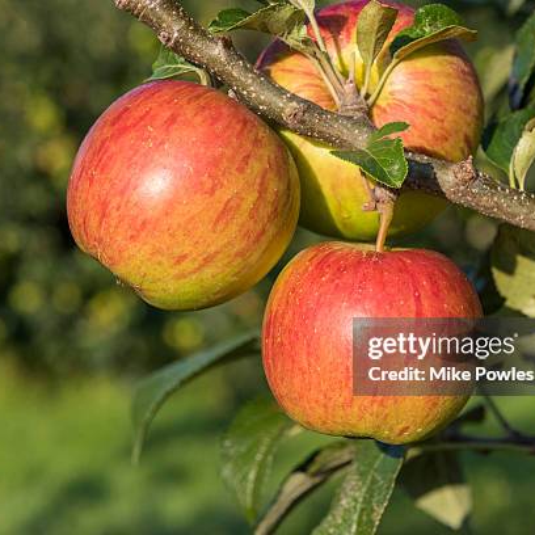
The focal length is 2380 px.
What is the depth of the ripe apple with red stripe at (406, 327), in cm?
72.8
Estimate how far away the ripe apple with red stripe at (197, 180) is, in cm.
72.6
